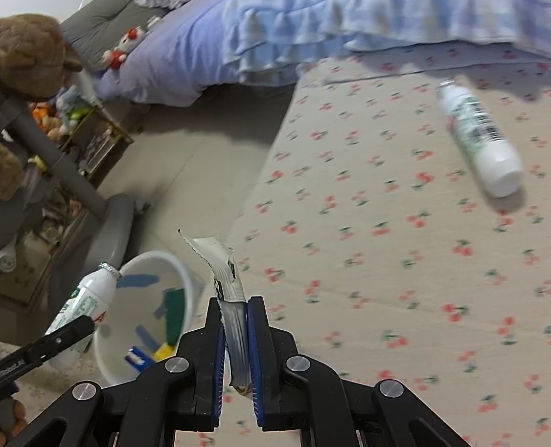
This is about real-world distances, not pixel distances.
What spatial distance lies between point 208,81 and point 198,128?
15.87 inches

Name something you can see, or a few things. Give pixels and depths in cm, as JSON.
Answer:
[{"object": "pouch", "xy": [229, 302], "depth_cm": 10.9}, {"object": "cherry cloth", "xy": [430, 277], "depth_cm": 18.9}]

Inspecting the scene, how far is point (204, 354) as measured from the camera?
77 mm

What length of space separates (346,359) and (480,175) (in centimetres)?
16.6

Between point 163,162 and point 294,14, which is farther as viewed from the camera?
point 163,162

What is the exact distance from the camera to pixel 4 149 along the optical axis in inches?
20.10

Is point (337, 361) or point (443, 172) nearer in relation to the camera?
point (337, 361)

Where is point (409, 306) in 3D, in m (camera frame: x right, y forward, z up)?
(0.093, 0.187, -0.055)

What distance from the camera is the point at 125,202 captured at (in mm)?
978

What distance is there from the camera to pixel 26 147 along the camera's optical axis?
736 mm

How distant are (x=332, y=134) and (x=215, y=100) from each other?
105.9 cm

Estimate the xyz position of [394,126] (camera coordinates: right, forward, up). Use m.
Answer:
(0.117, 0.266, 0.093)

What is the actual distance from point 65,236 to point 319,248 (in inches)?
64.79

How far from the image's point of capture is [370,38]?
0.293 meters

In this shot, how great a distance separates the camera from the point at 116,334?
0.371 metres

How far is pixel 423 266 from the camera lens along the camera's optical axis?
0.642 feet

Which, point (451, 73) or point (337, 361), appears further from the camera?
point (451, 73)

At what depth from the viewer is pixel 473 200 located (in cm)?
19.5
